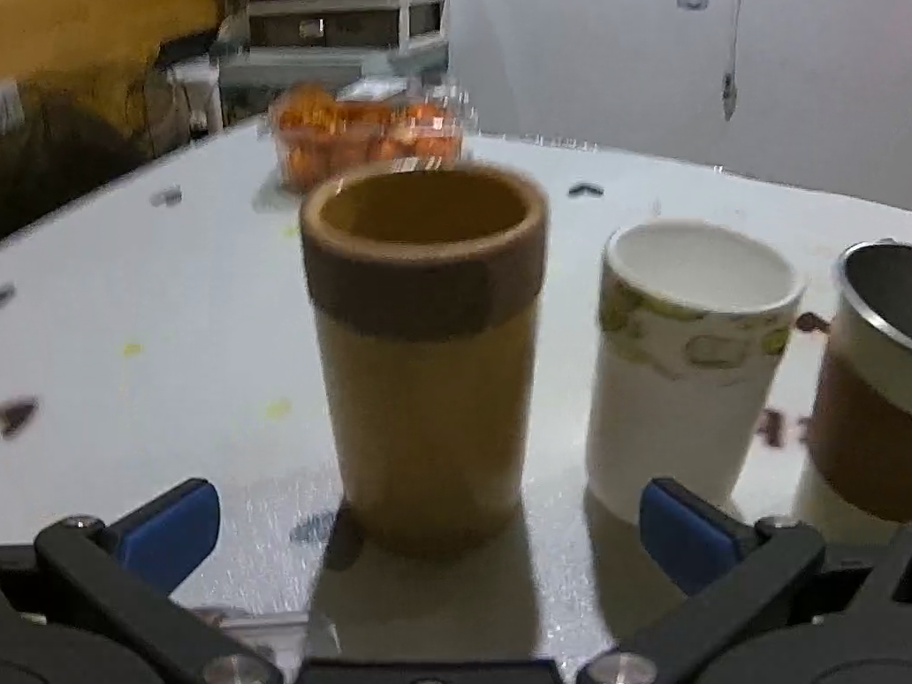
* **the upright brown cup @ (x=429, y=362) longest dimension:** 13.6 cm
* **the upright brown cup @ (x=429, y=362) z-depth:** 17.7 cm
* **spatial distance the white patterned paper cup @ (x=686, y=362) to the upright brown cup @ (x=429, y=362):** 7.3 cm
* **estimated width of the upright brown cup @ (x=429, y=362):** 6.4 cm
* **the brown sleeve z distance from camera:** 16.2 cm
